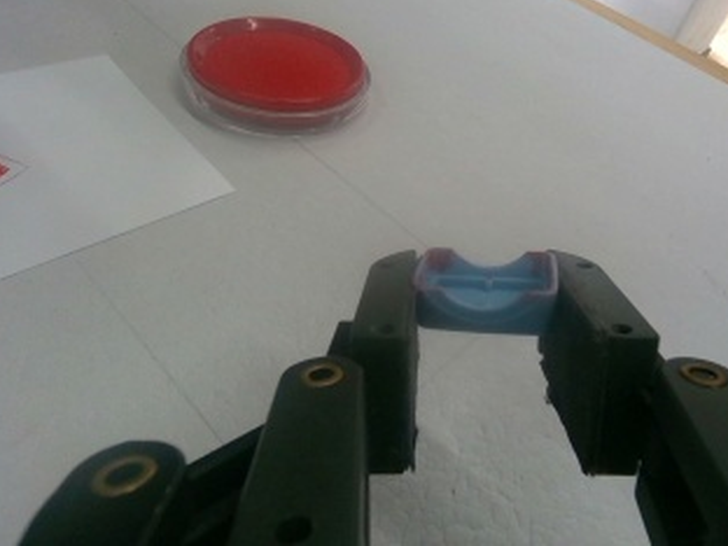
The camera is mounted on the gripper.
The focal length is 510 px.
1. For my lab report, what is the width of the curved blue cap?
1.0 centimeters
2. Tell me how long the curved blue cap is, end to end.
2.2 centimeters
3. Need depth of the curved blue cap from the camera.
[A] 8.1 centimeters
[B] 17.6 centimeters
A
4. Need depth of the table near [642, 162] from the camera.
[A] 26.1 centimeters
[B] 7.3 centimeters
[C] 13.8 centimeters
A
